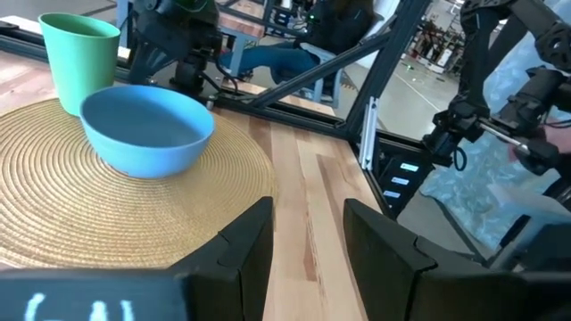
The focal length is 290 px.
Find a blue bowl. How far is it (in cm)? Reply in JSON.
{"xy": [147, 125], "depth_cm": 40.7}
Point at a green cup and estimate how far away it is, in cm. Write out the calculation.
Position in the image: (80, 37)
Opposite edges: (50, 67), (116, 51)
Span in pixels = √((116 − 50)² + (67 − 51)²) = 68 px
Physical span ≈ 8.4 cm
Depth = focal length × physical span ÷ span in pixels = 290 × 8.4 ÷ 68 = 35.8 cm
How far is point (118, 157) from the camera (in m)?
0.305
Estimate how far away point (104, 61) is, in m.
0.379
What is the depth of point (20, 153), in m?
0.329
